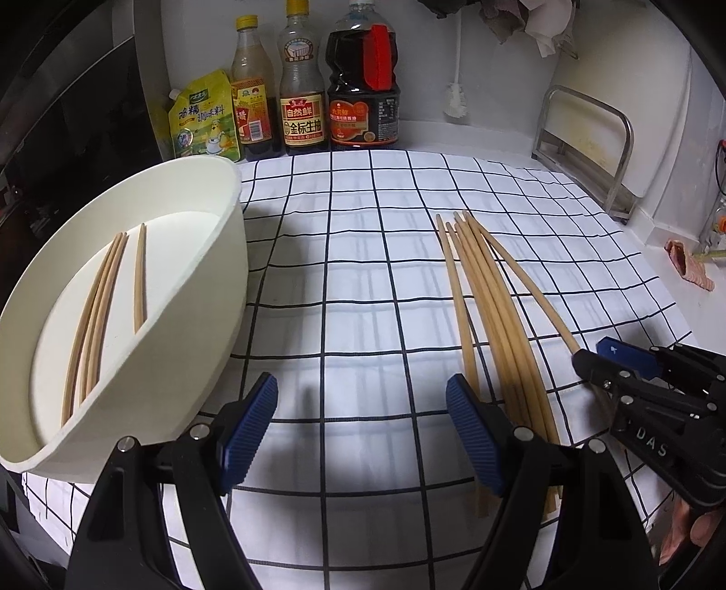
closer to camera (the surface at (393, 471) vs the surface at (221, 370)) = surface at (393, 471)
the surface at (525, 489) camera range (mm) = 48
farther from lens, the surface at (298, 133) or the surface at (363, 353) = surface at (298, 133)
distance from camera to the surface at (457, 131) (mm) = 398
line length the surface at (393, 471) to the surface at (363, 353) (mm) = 70
